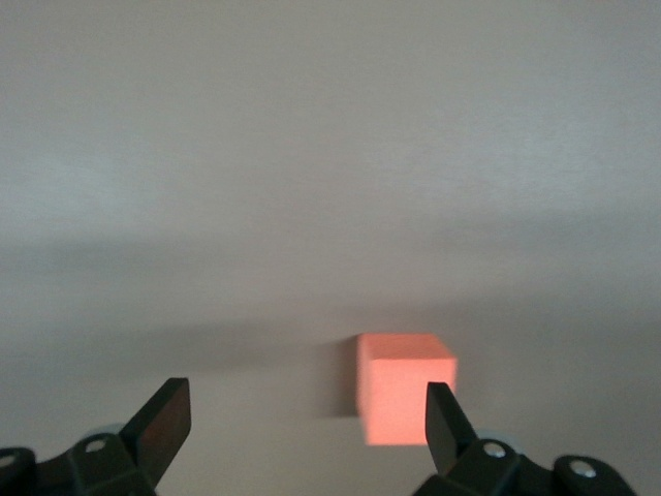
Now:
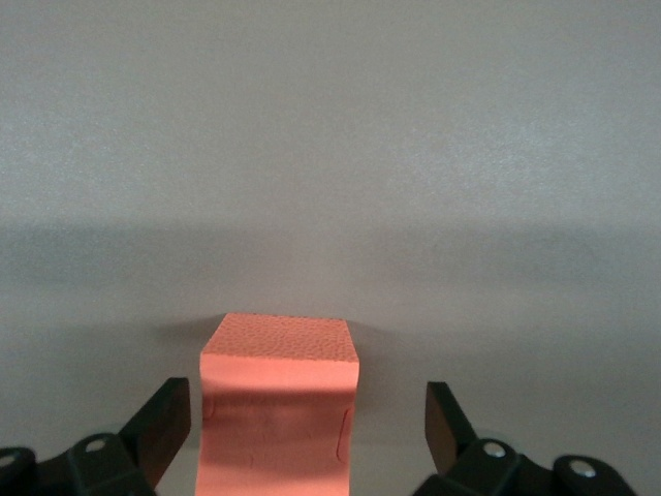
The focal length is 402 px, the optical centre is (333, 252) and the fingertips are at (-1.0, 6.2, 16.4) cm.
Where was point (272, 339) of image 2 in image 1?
[398, 348]
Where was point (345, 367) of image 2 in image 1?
[445, 363]
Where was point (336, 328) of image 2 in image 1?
[432, 337]
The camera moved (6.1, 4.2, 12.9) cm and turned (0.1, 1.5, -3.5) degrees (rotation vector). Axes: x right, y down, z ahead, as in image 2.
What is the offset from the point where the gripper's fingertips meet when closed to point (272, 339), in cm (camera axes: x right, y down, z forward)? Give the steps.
Same point in image 1: (398, 348)
Lens distortion: small
Without the rotation = (398, 348) rotated by (-0.1, -1.5, 3.5) degrees = (381, 352)
Parallax in x = 381 − 272 = 109 px
Pixels from centre = 381 − 333 = 48 px
Depth = (focal length × move right − pixels from centre × move ahead) ÷ parallax = (402 × 6.1 − 48 × 12.9) ÷ 109 = (2452.2 − 619.2) ÷ 109 = 1833 ÷ 109 = 16.8 cm
Right of the camera = (x − centre x) × depth ÷ focal length = (272 − 333) × 16.8 ÷ 402 = -2.5 cm
Down from the camera = (y − centre y) × depth ÷ focal length = (339 − 252) × 16.8 ÷ 402 = 3.6 cm
Offset = (right, down, depth) − fingertips = (-2.5, 3.6, 16.8) − (-1.0, 6.2, 16.4) = (-1.5, -2.6, 0.4) cm
If I closed now, would that point be between the fingertips? no
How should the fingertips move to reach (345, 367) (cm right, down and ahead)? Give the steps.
Same point in image 1: (445, 363)
Lens distortion: small
Without the rotation = (445, 363) rotated by (-0.1, -1.5, 3.5) degrees = (427, 369)
Parallax in x = 427 − 345 = 82 px
Pixels from centre = 427 − 333 = 94 px
Depth = (focal length × move right − pixels from centre × move ahead) ÷ parallax = (402 × 6.1 − 94 × 12.9) ÷ 82 = (2452.2 − 1212.6) ÷ 82 = 1239.6 ÷ 82 = 15.1 cm
Right of the camera = (x − centre x) × depth ÷ focal length = (345 − 333) × 15.1 ÷ 402 = 0.5 cm
Down from the camera = (y − centre y) × depth ÷ focal length = (367 − 252) × 15.1 ÷ 402 = 4.3 cm
Offset = (right, down, depth) − fingertips = (0.5, 4.3, 15.1) − (-1.0, 6.2, 16.4) = (1.5, -1.9, -1.3) cm
If I closed now, would that point be between the fingertips? no
